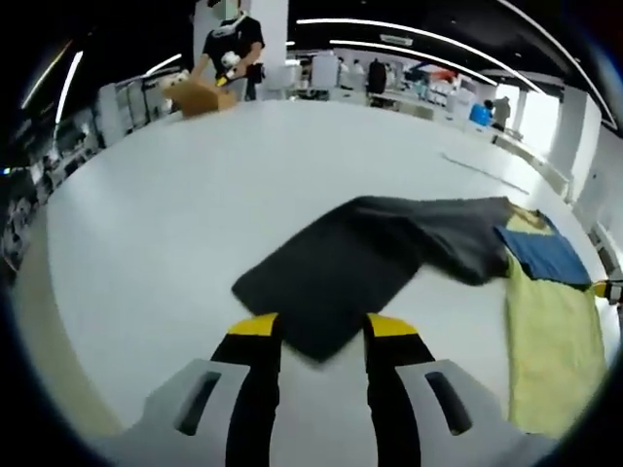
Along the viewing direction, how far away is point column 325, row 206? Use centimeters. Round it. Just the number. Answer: 23
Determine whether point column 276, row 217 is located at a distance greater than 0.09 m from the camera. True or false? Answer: True.
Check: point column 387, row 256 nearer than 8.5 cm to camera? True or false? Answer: False.
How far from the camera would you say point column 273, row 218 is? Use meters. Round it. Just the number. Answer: 0.21
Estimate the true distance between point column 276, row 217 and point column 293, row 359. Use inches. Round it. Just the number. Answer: 6
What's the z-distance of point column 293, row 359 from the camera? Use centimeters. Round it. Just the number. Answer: 11
